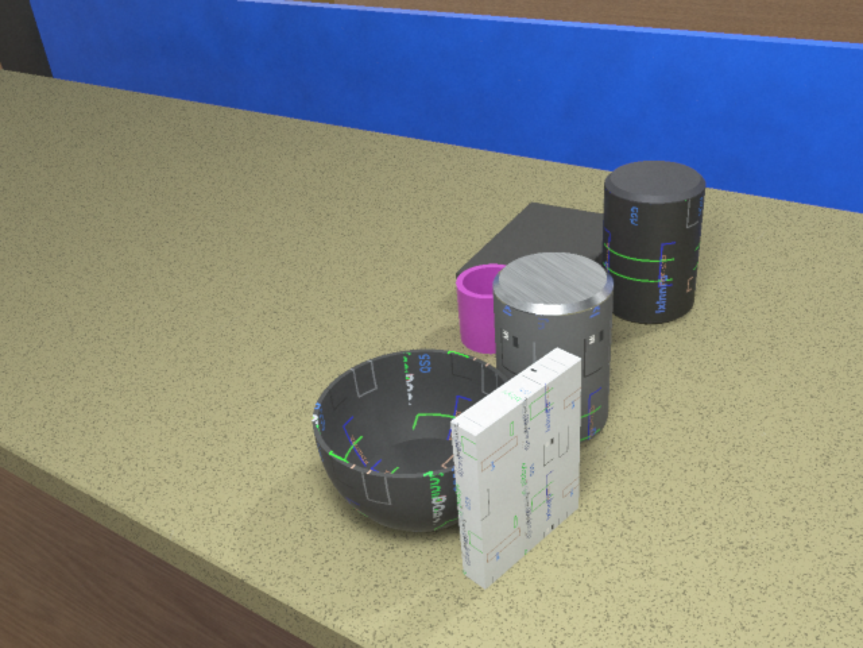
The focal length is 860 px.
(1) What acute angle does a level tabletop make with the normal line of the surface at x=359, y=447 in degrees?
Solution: 31°
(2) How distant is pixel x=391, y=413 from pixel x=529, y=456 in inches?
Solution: 5 inches
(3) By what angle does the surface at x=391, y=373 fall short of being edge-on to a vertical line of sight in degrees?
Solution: 4°
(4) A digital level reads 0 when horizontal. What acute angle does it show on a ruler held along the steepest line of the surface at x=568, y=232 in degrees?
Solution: 0°
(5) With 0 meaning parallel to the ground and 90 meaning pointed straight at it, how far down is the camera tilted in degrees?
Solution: 32°
